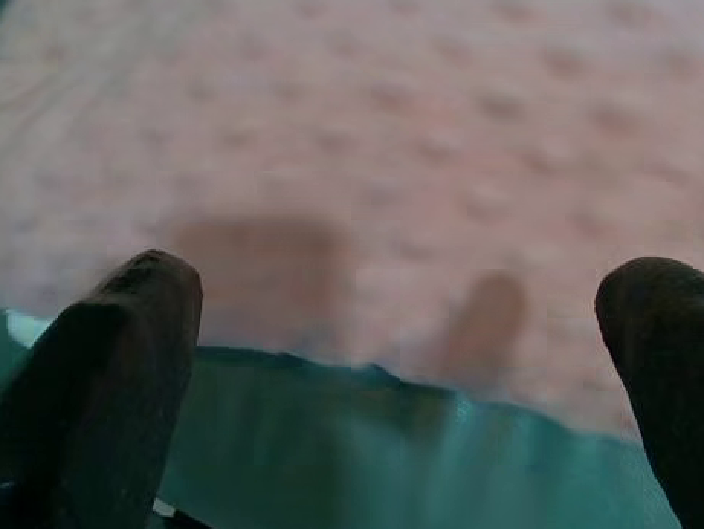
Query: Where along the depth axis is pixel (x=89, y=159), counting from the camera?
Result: I'd estimate 18.3 cm.
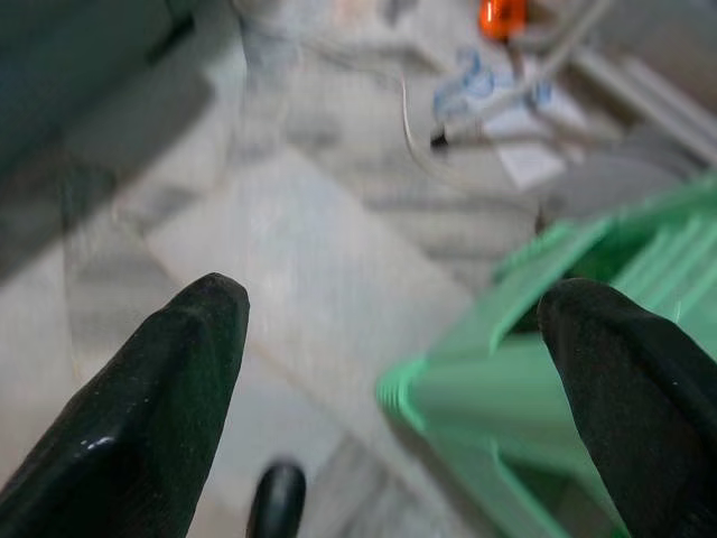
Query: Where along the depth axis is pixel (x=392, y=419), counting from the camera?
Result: I'd estimate 68.5 cm.
